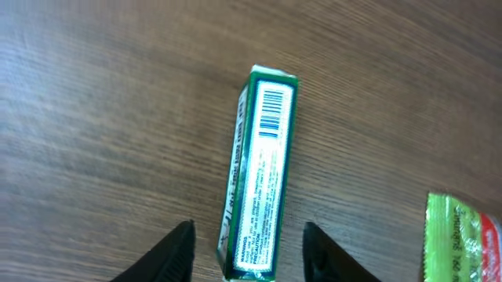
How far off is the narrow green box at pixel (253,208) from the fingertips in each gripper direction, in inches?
0.1 inches to the right, 0.2 inches up, 0.4 inches forward
